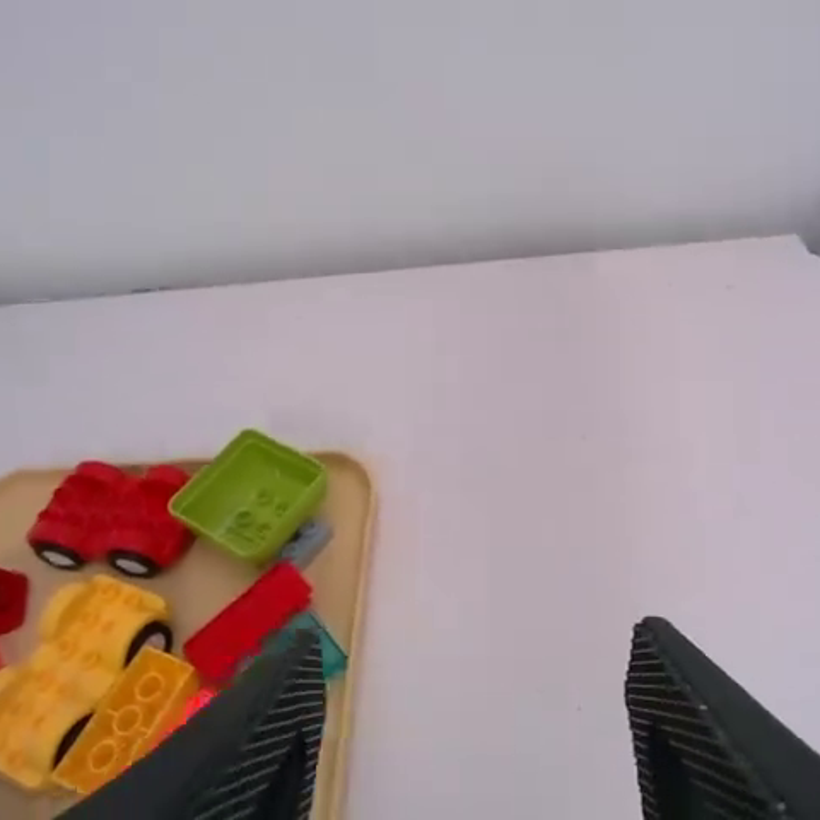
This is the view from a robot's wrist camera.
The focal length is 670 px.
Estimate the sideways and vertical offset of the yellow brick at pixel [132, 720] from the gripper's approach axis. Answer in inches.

left 6.3, down 7.4

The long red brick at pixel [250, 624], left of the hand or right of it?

left

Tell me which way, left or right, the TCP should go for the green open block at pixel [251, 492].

left

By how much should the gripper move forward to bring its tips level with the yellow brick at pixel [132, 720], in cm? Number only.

14.3

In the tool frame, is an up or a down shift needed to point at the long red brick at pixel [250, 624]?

down

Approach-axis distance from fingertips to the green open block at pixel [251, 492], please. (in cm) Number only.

24.6

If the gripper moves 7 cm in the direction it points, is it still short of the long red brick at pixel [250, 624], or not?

yes

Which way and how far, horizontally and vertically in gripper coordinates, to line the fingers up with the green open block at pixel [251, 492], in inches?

left 4.9, down 5.1

